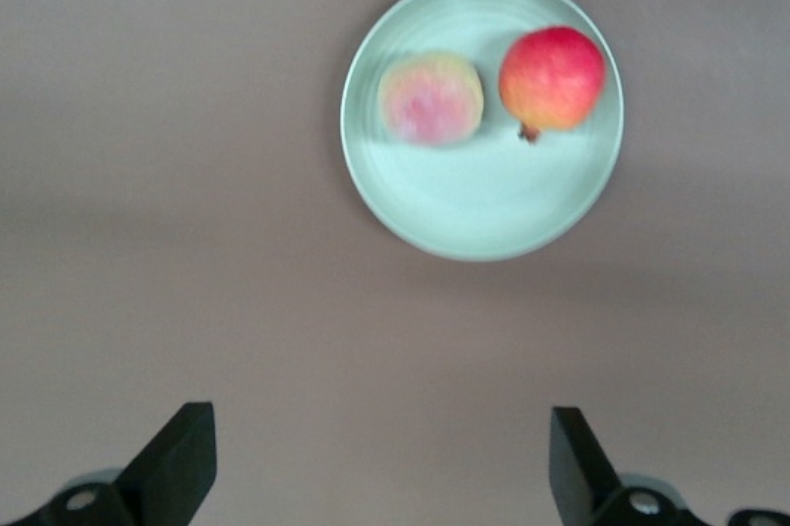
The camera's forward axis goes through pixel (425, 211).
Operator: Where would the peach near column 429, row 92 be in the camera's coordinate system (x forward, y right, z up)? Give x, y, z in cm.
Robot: [40.1, 0.3, 8.4]
